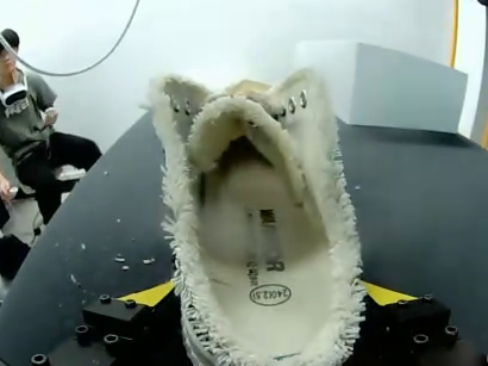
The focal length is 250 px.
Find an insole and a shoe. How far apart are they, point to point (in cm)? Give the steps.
Insole: at (266, 260), depth ~ 11.5 cm
Shoe: at (261, 230), depth ~ 12.9 cm
Difference in the image plane ~ 1.3 cm
Depth difference = 12.9 - 11.5 = 1.4 cm
Straight-line distance = sqrt(difference in the image plane**2 + depth difference**2) = sqrt(1.3**2 + 1.4**2) = 1.9 cm
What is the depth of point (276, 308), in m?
0.092
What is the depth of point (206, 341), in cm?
7.0
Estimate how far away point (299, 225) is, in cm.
13.0
